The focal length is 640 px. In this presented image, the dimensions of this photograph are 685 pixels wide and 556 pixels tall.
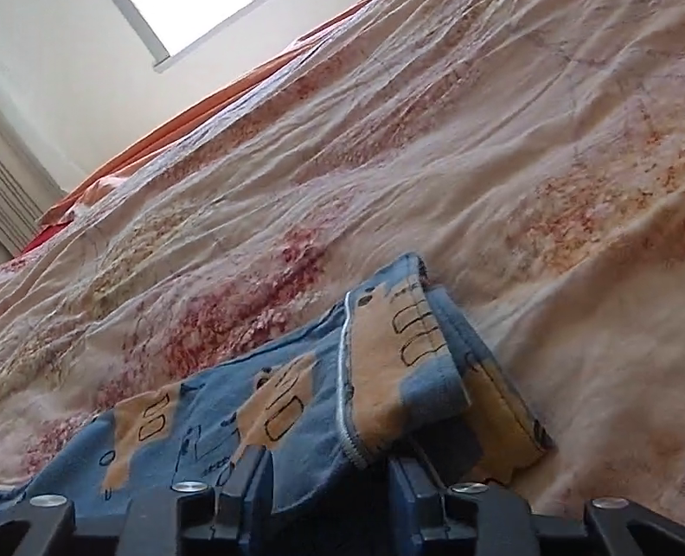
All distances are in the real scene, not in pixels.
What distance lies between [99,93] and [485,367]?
280.9 cm

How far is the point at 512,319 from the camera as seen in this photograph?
7.64 inches

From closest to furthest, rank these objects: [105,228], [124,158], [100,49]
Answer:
[105,228] → [124,158] → [100,49]

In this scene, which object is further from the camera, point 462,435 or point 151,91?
point 151,91

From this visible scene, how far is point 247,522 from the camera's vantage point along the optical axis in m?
0.097

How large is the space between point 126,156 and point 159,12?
1.420m

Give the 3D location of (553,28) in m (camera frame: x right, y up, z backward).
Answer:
(0.127, 0.150, -0.354)

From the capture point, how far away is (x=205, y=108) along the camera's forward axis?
1443mm

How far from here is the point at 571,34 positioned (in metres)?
0.336

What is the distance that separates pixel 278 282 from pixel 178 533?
276 millimetres

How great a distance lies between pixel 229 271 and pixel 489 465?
10.98 inches

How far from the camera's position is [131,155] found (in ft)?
5.110

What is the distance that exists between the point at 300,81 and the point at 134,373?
356 mm

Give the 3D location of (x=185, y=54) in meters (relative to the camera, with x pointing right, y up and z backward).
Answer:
(-0.662, 0.958, -2.592)

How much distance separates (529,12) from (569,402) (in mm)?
303

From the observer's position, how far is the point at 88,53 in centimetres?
253.5

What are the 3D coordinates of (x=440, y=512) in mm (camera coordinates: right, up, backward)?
(15, -36, -96)

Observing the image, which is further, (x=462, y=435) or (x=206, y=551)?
(x=462, y=435)

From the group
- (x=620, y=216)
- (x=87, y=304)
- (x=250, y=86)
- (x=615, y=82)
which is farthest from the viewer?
(x=250, y=86)

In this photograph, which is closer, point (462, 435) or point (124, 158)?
point (462, 435)

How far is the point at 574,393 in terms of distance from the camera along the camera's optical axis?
161 mm

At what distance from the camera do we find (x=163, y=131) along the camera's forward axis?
150.6cm

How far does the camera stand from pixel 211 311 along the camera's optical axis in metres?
0.373
